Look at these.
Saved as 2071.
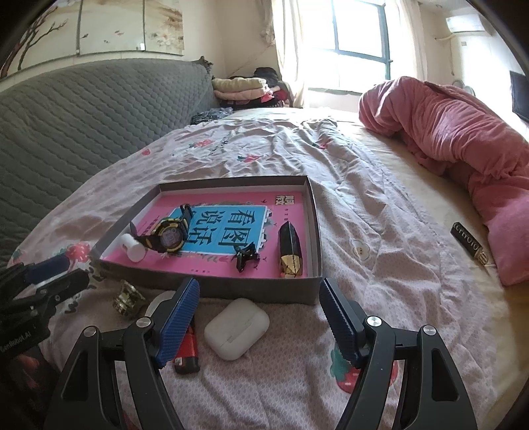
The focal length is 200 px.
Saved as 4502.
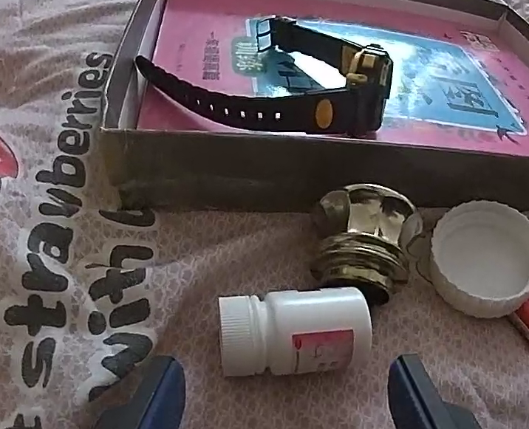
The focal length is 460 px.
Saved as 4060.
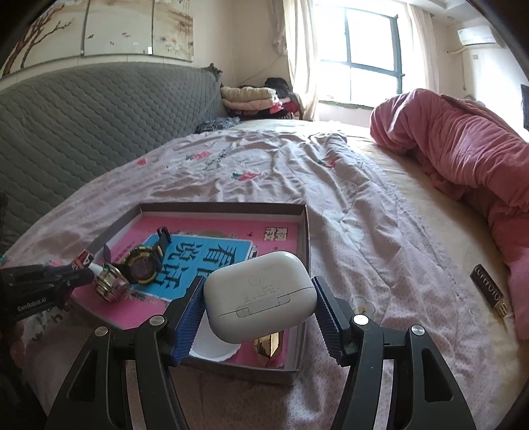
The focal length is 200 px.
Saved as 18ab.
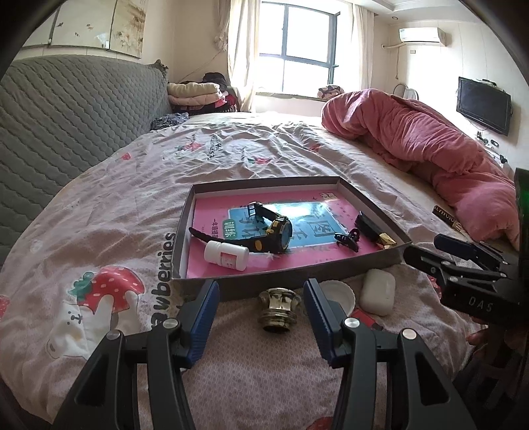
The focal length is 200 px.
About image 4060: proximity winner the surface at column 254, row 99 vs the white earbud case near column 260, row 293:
the white earbud case near column 260, row 293
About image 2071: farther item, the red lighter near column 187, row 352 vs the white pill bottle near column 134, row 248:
the white pill bottle
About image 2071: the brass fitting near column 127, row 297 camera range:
0.174 m
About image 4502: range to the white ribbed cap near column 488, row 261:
0.169 m
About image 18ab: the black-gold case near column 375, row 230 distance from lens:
0.262 m
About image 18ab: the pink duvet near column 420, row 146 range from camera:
0.460 m
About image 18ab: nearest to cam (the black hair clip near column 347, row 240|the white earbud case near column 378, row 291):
the white earbud case
